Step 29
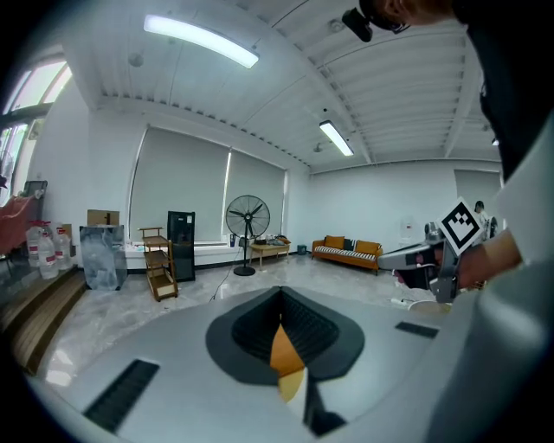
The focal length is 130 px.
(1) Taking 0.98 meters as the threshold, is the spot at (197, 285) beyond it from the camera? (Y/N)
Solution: Y.
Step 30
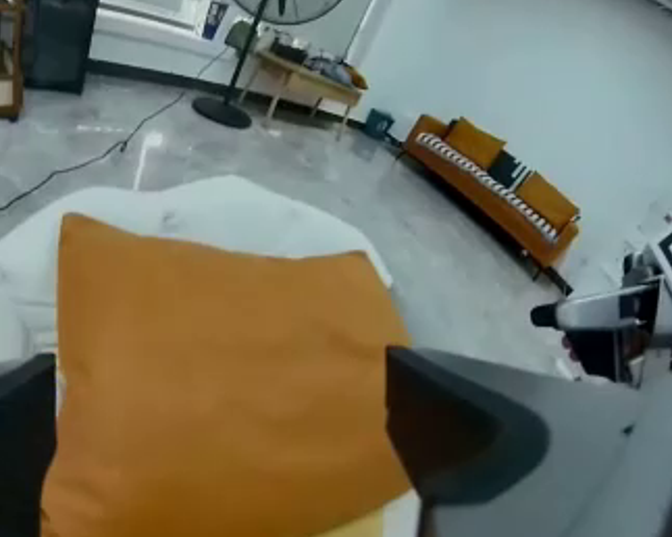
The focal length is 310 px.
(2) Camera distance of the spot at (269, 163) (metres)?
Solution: 1.59
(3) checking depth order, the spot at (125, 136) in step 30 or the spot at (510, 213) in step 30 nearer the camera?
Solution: spot at (125, 136) in step 30
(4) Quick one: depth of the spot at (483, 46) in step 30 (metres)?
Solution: 2.98
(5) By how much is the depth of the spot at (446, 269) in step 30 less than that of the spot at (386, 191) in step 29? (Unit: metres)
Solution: 1.00
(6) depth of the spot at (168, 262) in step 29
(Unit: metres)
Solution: 1.24
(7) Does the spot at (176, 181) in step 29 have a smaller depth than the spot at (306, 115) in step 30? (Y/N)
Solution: Y.
